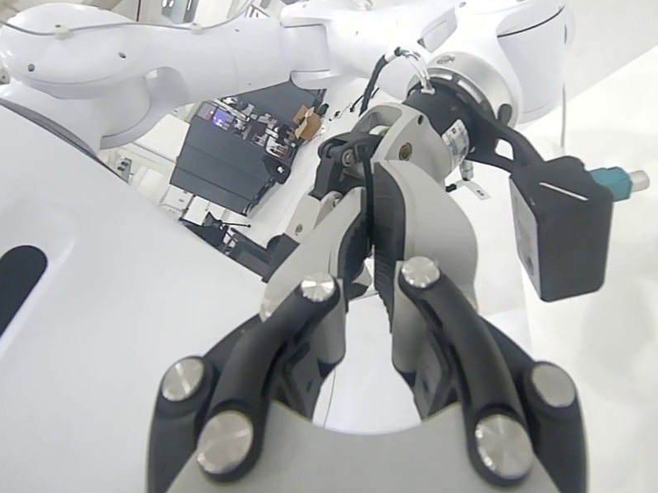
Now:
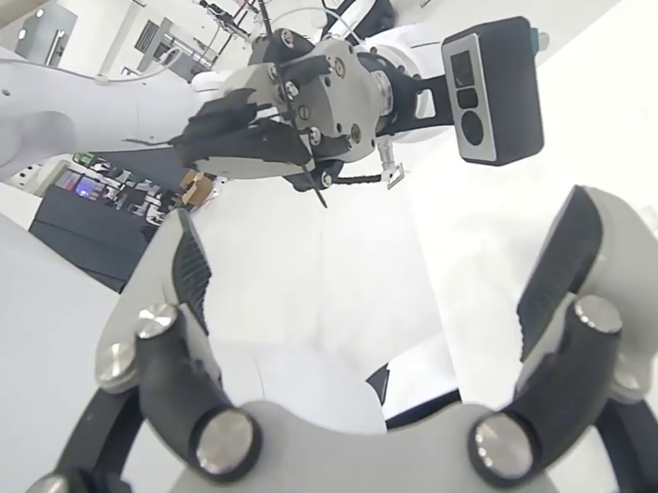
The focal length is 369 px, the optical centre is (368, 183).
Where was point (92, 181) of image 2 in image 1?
[224, 113]
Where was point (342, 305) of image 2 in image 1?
hidden
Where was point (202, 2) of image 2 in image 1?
out of view
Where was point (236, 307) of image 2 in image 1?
hidden
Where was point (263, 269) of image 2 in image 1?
hidden
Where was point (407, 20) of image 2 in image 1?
out of view
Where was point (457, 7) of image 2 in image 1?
out of view
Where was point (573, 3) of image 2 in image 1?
out of view
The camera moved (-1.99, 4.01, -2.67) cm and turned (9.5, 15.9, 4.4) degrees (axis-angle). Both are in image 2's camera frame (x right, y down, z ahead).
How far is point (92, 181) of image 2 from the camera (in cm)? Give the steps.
In image 1: (224, 113)
Lens distortion: small
Corrected for the turn = (224, 113) rotated by (-9.5, -15.9, -4.4) degrees = (88, 186)
Parallax in y = 186 - 181 = 5 px, too small to triangulate
Depth by eye ≈ 421.2 cm
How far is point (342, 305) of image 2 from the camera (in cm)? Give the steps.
In image 1: hidden, so can't triangulate
Depth by eye ≈ 178.6 cm
